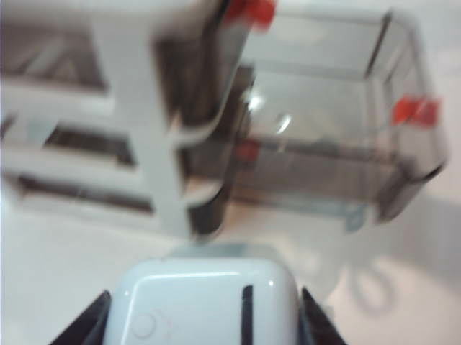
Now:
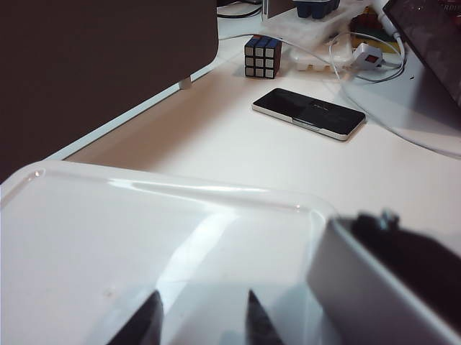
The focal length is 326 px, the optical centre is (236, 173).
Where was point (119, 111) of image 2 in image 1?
out of view
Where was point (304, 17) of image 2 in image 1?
out of view
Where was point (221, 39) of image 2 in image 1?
out of view
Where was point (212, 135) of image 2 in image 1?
out of view
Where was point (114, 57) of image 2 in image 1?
out of view
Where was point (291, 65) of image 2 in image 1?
out of view
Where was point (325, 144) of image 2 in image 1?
out of view
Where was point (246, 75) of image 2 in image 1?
out of view
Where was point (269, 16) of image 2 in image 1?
out of view
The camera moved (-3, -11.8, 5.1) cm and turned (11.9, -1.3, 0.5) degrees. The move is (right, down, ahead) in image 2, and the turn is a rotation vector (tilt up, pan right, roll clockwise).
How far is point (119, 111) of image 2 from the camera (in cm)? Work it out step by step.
In image 1: out of view, so can't triangulate
Depth by eye ≈ 45.3 cm
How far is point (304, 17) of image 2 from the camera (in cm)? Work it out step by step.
In image 1: out of view, so can't triangulate
Depth by eye ≈ 61.9 cm
